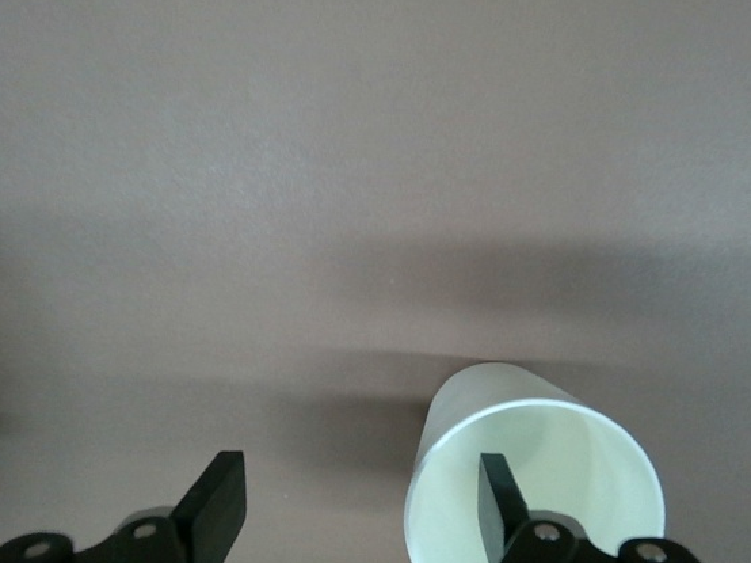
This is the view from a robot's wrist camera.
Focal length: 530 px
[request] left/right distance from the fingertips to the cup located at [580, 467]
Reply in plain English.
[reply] Looks like 85 millimeters to the right.
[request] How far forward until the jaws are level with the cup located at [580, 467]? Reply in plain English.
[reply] It's 44 millimeters.
